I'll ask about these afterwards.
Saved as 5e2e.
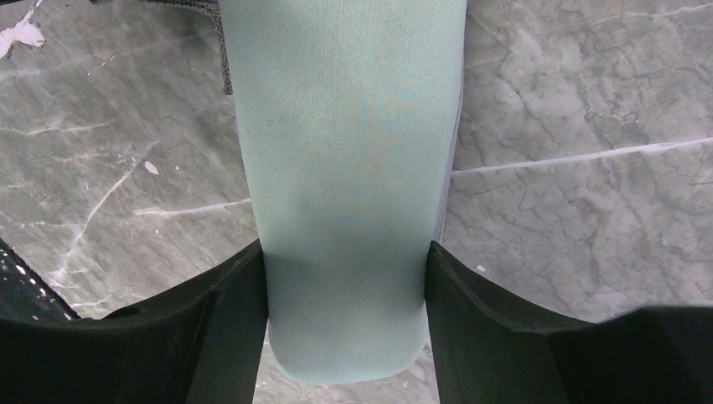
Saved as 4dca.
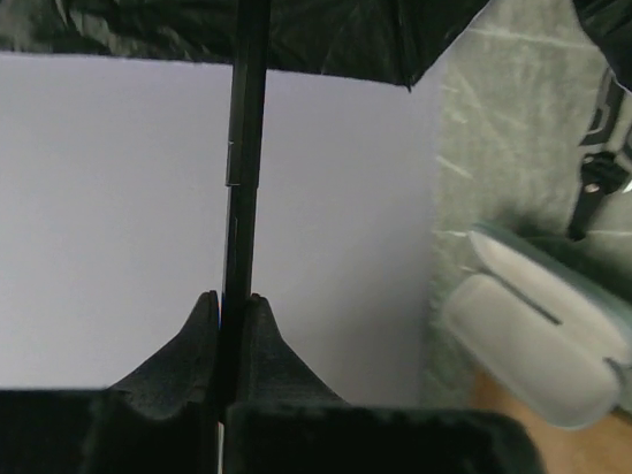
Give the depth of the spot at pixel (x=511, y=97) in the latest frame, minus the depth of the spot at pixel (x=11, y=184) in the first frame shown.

305 mm.

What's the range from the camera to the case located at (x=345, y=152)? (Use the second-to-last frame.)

106 mm.

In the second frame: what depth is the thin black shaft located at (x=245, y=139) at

129 mm.

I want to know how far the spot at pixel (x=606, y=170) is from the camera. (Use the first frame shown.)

143 mm.

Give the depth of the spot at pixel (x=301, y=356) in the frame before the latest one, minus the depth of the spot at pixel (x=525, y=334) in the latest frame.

-377 mm.

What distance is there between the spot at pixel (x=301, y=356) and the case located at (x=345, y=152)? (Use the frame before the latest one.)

80 mm.

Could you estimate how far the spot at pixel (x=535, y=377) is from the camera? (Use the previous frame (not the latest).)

55 mm.

